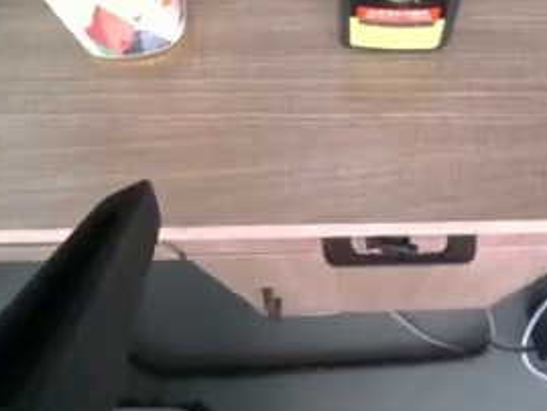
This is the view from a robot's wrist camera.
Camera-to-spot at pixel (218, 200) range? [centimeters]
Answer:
39.6cm
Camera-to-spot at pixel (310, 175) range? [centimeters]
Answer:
39.4cm
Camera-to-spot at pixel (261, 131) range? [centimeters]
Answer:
40.4cm
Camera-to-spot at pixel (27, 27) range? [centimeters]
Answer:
43.8cm
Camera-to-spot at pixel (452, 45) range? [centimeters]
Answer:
40.8cm
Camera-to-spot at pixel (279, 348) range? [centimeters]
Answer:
107.7cm
